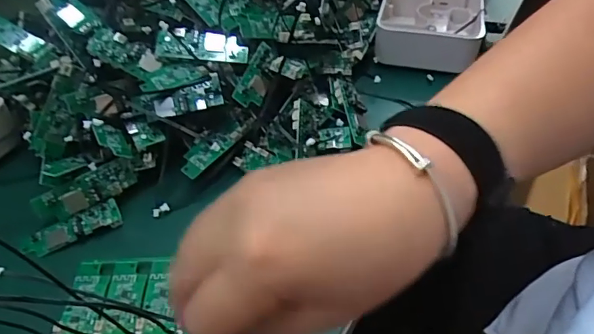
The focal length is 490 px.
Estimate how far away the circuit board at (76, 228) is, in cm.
35.2
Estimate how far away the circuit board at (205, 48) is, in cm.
38.8
